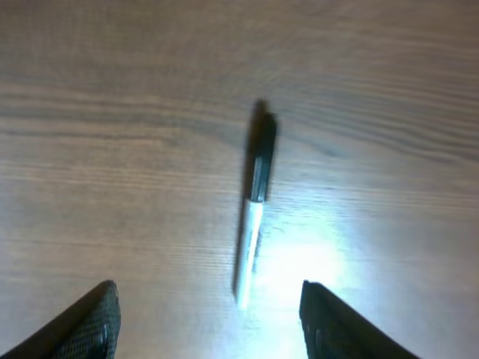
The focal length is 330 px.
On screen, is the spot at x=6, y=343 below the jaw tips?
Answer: Yes.
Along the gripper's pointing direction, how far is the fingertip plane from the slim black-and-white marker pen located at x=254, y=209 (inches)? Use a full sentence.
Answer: The along-axis distance from the fingertips to the slim black-and-white marker pen located at x=254, y=209 works out to 3.8 in.
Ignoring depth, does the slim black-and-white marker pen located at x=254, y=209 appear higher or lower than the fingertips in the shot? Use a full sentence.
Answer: In the shot, the slim black-and-white marker pen located at x=254, y=209 appears higher than the fingertips.
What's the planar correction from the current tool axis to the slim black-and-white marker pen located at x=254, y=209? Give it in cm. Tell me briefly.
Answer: You'd move 2.5 cm right and 2.7 cm down.
